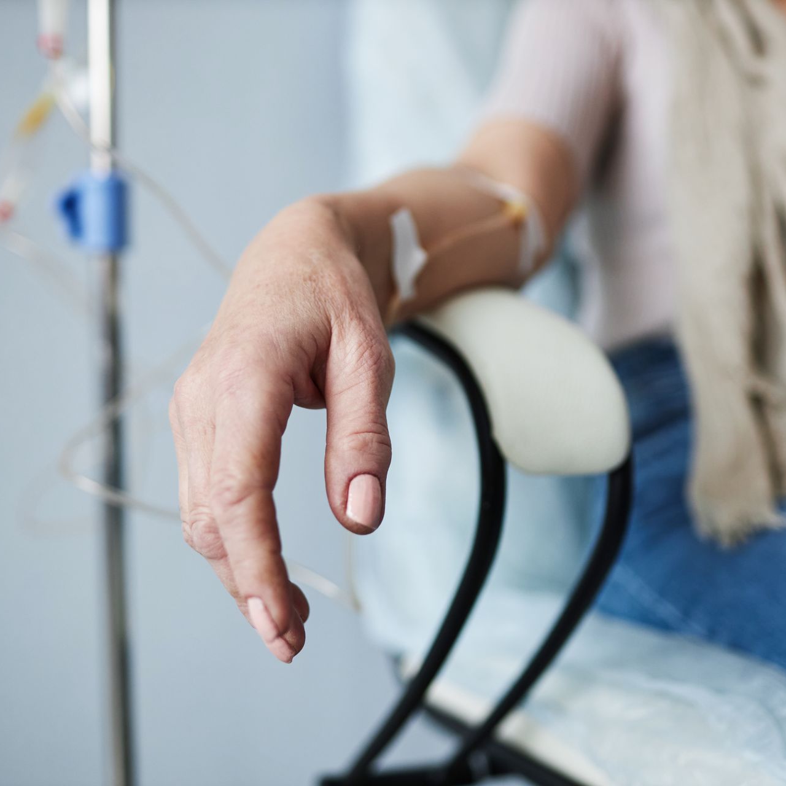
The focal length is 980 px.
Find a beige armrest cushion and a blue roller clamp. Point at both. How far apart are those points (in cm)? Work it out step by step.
Beige armrest cushion: pixel (538, 382), depth ≈ 47.0 cm
Blue roller clamp: pixel (95, 212), depth ≈ 67.5 cm
Offset across the image ≈ 31.4 cm
Depth offset = 67.5 - 47.0 = 20.5 cm
Distance = sqrt(offset across the image^2 + depth offset^2) = sqrt(31.4^2 + 20.5^2) = 37.5 cm
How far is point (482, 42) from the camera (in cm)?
95.4
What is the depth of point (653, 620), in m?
0.636
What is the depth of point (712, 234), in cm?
69.5
